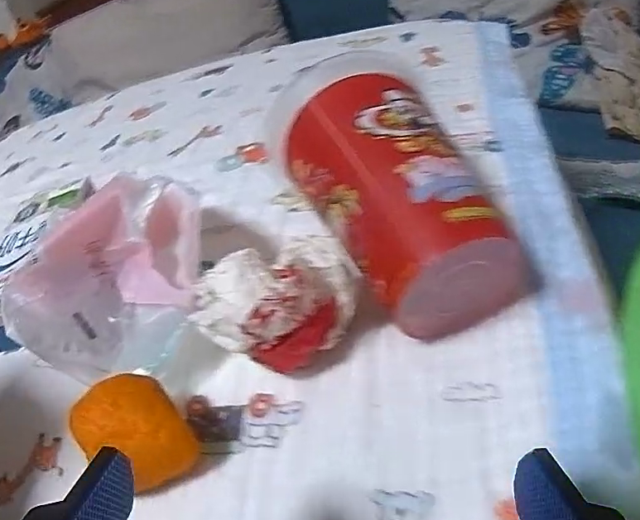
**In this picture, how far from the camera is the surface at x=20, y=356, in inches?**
about 10.3 inches

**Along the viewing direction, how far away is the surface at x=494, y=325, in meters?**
about 0.201 meters

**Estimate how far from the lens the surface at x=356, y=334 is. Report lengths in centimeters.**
about 21.5 centimeters

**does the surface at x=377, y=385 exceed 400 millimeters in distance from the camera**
no

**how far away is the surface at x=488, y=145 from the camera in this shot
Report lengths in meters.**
about 0.303 meters

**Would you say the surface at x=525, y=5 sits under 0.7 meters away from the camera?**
no

